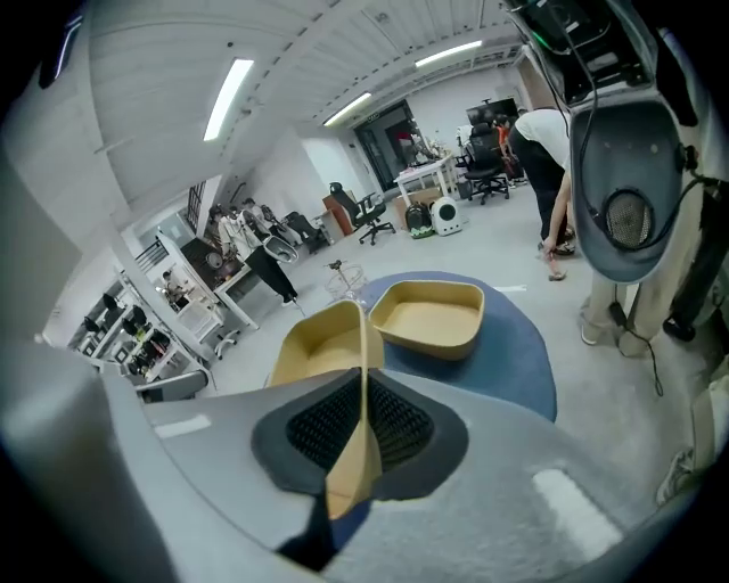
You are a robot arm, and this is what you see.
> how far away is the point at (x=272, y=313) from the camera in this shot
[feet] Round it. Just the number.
7
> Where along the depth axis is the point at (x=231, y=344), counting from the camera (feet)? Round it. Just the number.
7
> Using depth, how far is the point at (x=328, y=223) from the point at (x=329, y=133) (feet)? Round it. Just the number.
8
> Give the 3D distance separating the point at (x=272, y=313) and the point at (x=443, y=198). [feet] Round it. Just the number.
9
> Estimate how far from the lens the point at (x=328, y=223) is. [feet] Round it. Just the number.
11
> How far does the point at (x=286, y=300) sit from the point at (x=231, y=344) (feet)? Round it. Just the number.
4
